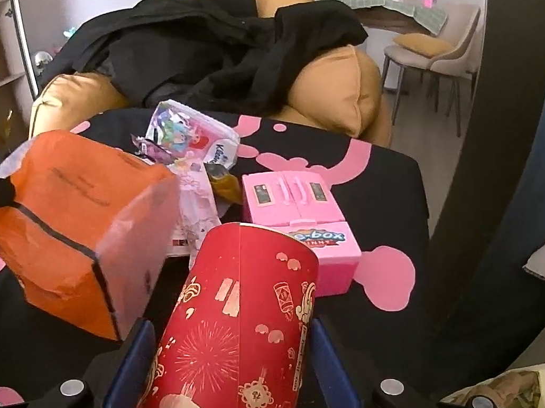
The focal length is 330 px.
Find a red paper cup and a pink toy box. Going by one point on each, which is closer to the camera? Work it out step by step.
Red paper cup: pixel (236, 352), depth ≈ 9.2 cm
Pink toy box: pixel (298, 215), depth ≈ 23.9 cm
Comparison: 9.2 < 23.9
Closer: red paper cup
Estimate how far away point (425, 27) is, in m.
1.48
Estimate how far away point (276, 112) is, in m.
0.56
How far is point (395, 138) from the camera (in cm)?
166.0
